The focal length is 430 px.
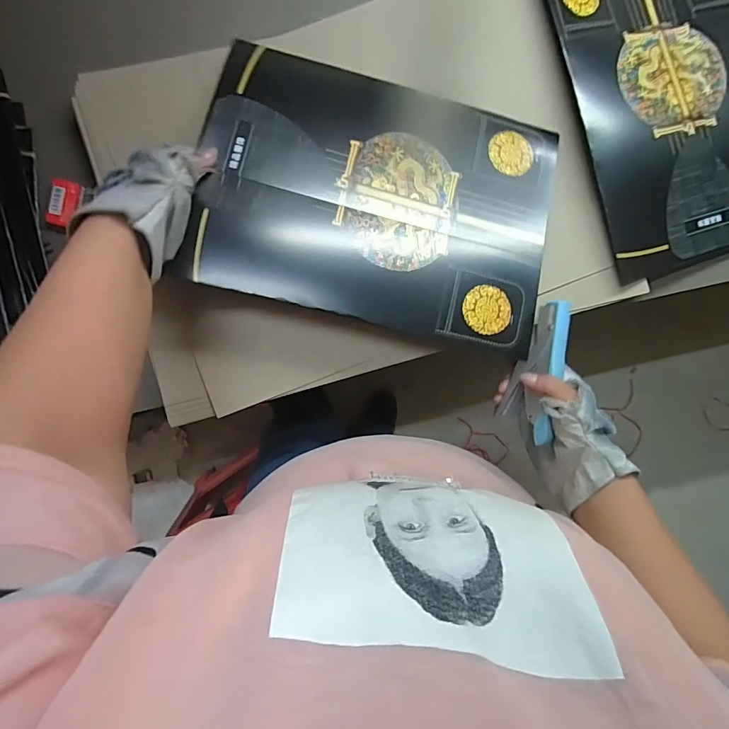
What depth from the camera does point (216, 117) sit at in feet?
1.462

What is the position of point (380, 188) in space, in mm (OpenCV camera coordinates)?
(17, -191, 465)

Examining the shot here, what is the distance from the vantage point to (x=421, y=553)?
20.5cm

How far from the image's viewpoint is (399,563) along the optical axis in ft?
0.634

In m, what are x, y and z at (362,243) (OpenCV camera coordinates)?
(-0.003, -0.127, 0.451)

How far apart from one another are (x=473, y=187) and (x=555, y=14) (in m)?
0.221

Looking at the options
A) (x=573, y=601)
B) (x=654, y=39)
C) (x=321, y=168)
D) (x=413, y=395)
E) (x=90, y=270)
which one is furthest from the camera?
(x=413, y=395)

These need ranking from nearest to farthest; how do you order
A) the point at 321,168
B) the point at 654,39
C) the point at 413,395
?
the point at 321,168 → the point at 654,39 → the point at 413,395

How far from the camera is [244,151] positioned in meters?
0.449

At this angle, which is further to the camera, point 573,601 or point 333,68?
point 333,68

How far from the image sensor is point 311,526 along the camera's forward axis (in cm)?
20.2

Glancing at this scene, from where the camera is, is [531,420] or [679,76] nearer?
[531,420]

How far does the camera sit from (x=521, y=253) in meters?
0.475

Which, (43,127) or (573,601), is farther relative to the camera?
(43,127)

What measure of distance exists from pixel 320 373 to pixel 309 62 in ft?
1.170

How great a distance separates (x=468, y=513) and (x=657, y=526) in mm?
259

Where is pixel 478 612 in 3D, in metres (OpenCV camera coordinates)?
(0.050, 0.108, 0.187)

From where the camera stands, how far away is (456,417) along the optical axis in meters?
1.379

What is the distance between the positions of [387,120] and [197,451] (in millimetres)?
1121

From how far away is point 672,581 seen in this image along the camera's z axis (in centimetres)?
35.3

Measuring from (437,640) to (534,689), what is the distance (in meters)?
0.040

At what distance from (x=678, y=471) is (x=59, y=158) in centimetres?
195.9

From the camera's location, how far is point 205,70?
50.1cm
